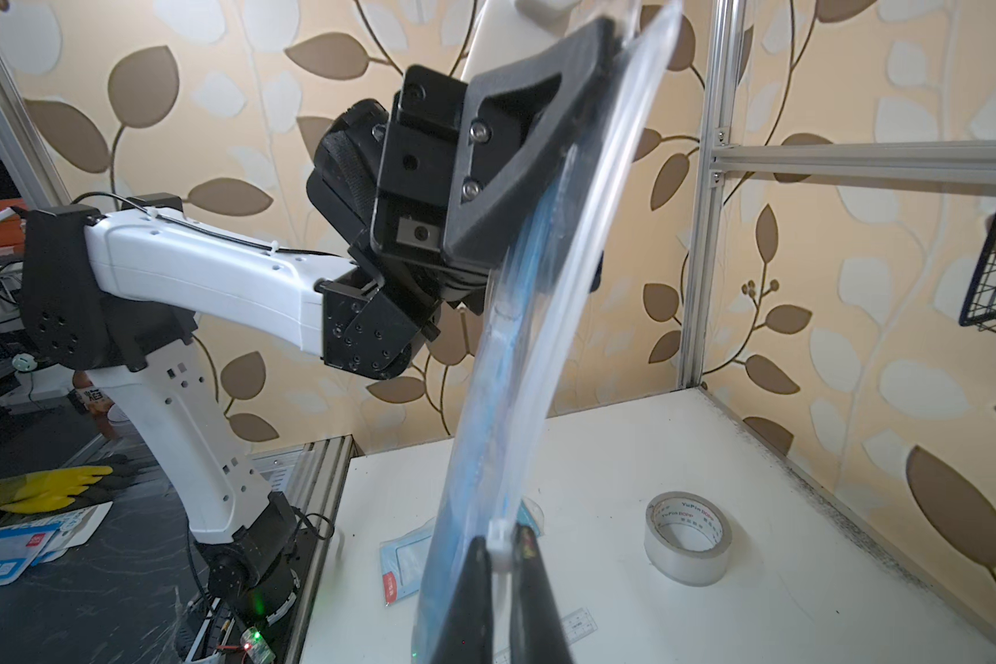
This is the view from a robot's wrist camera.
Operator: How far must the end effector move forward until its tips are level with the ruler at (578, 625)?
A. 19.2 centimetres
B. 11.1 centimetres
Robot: A. 19.2 centimetres
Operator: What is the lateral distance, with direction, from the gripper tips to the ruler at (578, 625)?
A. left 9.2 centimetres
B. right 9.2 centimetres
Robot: B. right 9.2 centimetres
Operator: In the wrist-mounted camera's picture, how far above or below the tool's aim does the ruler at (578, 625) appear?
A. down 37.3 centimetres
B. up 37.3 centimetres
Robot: A. down 37.3 centimetres
